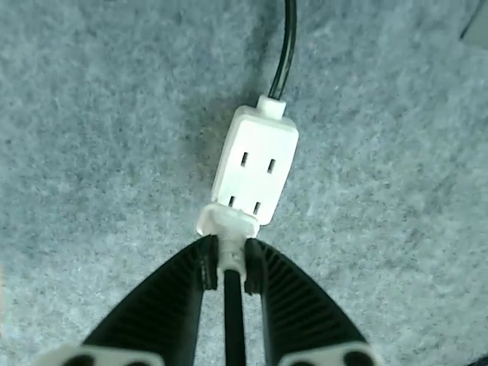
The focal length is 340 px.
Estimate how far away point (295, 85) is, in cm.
15.1
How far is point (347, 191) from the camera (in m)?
0.172
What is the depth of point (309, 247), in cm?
18.4
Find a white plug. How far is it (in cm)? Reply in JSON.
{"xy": [261, 140], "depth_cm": 14.0}
